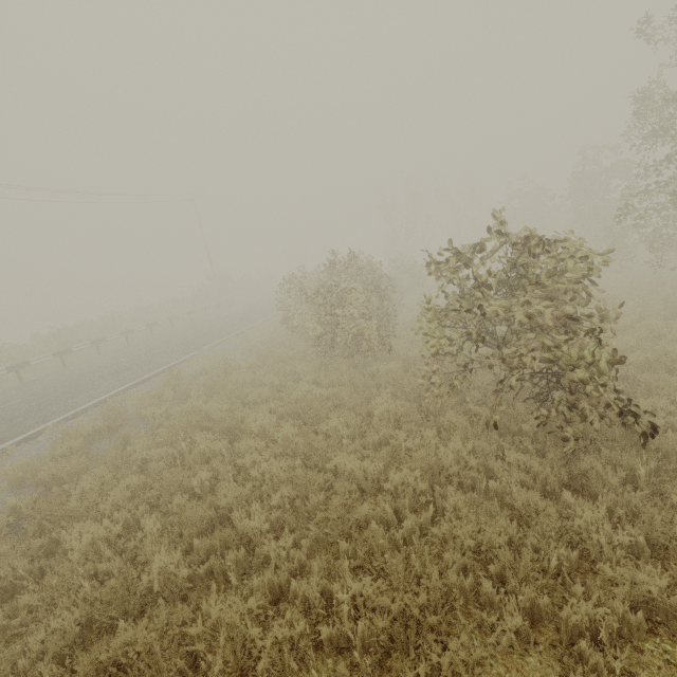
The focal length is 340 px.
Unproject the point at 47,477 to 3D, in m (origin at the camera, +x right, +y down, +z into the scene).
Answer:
(-5.50, 2.63, 6.39)

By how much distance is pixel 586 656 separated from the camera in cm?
284

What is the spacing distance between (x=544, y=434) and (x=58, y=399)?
14.3m

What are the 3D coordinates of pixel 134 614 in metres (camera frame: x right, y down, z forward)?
(-2.33, 3.16, 3.88)

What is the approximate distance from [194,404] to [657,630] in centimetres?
884

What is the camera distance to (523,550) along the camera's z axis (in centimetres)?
348

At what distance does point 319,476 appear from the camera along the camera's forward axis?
5.55m

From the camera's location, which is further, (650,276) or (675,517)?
(650,276)

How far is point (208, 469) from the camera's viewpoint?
641cm

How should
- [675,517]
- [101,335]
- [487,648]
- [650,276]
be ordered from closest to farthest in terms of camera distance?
[487,648]
[675,517]
[650,276]
[101,335]

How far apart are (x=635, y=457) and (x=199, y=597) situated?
18.9 ft

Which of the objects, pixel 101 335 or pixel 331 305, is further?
pixel 101 335

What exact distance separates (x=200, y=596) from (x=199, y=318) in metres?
27.0

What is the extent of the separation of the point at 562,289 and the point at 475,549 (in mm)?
3973

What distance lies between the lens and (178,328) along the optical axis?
24.0 m

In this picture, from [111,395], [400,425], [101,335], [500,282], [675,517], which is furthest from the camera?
[101,335]

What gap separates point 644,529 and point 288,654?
4.01m

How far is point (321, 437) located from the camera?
605 cm

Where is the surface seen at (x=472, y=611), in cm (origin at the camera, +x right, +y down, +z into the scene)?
(137, 281, 348)

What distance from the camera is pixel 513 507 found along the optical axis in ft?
15.1

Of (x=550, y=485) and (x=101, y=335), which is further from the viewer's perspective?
(x=101, y=335)

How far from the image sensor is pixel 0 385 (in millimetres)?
15992

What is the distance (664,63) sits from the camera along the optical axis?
34.0 ft
